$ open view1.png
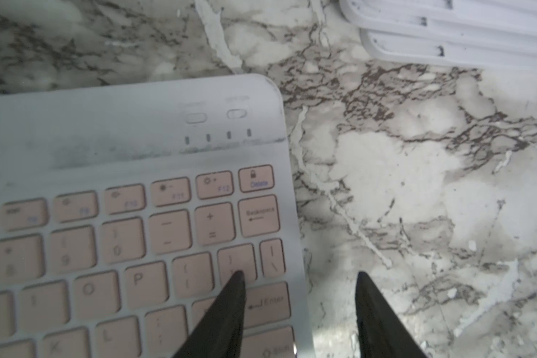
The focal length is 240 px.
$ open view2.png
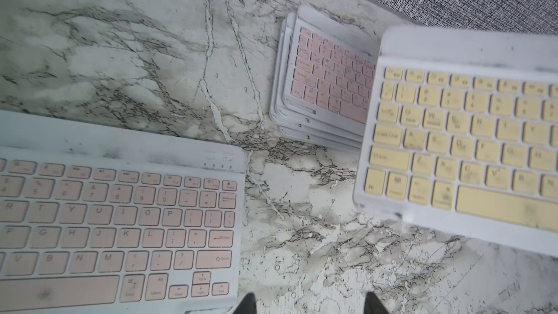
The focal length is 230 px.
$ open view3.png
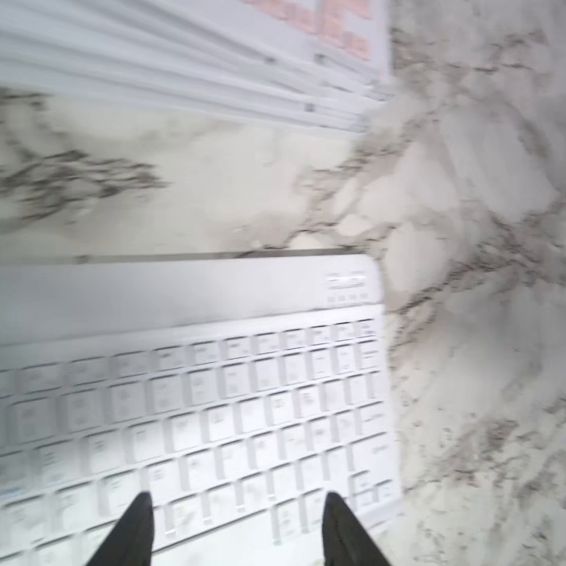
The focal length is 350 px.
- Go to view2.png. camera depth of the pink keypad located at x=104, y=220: 18.1 cm
